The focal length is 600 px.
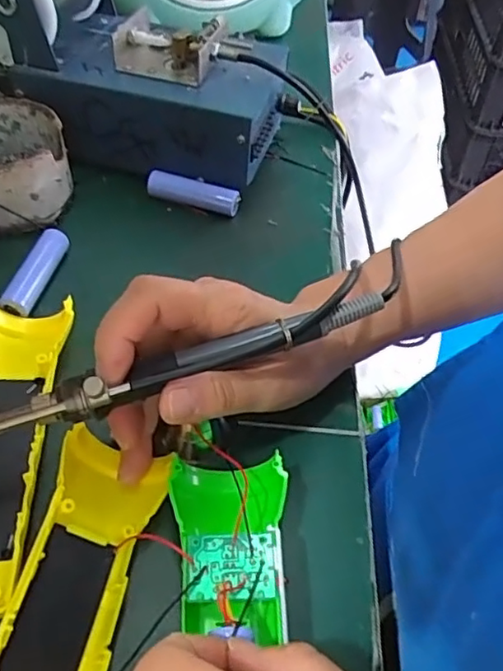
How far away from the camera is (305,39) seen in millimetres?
683

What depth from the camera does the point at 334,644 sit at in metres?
0.26

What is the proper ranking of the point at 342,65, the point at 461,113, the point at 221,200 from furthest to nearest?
the point at 461,113 > the point at 342,65 > the point at 221,200

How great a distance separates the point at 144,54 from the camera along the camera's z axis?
422 mm

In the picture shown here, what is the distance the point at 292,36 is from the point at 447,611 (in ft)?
2.02

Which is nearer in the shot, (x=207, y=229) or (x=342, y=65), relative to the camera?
(x=207, y=229)

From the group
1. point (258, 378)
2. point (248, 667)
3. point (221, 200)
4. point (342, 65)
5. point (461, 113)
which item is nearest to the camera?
point (248, 667)

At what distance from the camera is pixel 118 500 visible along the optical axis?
0.28m

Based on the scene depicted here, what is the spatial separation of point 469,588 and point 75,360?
0.787 feet

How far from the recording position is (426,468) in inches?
9.31

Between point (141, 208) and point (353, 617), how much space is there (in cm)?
29.5

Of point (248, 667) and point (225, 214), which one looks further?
point (225, 214)

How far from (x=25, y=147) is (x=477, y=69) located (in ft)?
3.80

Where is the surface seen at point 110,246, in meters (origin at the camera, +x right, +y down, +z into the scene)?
(-0.098, -0.061, 0.410)

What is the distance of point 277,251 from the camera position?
16.66 inches

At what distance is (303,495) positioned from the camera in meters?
0.30

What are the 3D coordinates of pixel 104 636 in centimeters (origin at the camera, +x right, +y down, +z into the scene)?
(-5.9, 11.9, 24.0)

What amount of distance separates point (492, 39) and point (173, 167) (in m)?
0.95

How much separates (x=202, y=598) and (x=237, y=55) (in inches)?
13.53

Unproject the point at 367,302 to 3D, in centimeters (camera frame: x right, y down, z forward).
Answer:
(5.2, -1.5, 27.0)

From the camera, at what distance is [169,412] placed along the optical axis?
0.24 meters

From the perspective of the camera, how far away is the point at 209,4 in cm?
56.8

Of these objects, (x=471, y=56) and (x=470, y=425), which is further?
(x=471, y=56)
